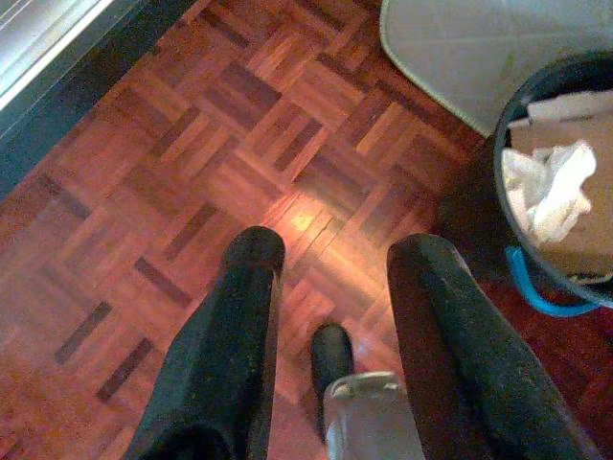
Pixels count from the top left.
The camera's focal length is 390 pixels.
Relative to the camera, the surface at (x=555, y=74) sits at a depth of 0.463 m.
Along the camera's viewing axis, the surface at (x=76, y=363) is 0.647 m out.
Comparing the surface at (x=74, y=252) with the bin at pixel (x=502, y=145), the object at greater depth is the surface at (x=74, y=252).
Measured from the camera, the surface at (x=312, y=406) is 0.643 m away.
